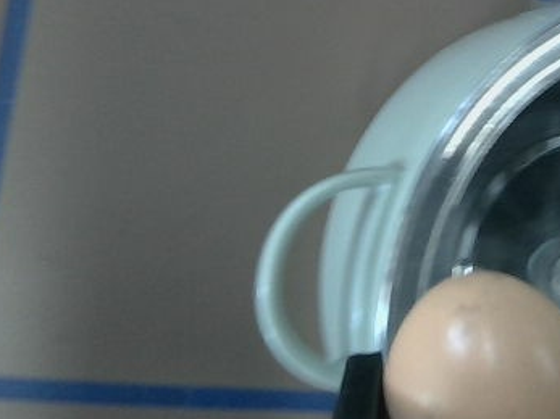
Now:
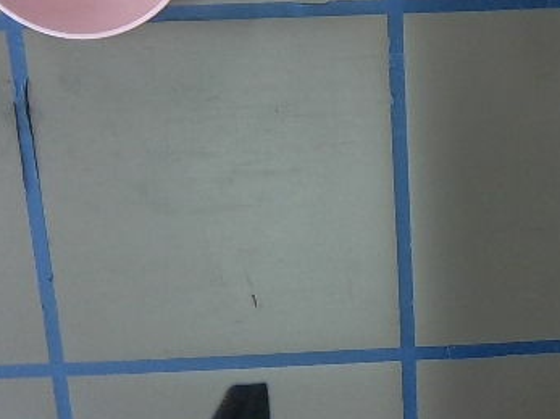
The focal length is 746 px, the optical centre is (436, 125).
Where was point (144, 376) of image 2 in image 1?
out of view
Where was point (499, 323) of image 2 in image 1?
out of view
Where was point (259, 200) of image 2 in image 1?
out of view
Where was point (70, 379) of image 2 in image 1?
out of view
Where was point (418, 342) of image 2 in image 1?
out of view
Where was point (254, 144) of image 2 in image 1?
out of view
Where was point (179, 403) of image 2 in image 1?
out of view
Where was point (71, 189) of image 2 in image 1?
out of view
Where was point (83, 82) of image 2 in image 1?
out of view
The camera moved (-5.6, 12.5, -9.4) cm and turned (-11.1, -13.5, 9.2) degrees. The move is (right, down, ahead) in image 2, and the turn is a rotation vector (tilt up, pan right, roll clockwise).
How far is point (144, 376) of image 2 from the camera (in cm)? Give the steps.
Match in image 1: out of view, so can't triangulate
Depth by eye ≈ 51.5 cm
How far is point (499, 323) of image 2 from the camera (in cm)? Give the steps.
Match in image 1: out of view, so can't triangulate
Depth by eye ≈ 51.4 cm
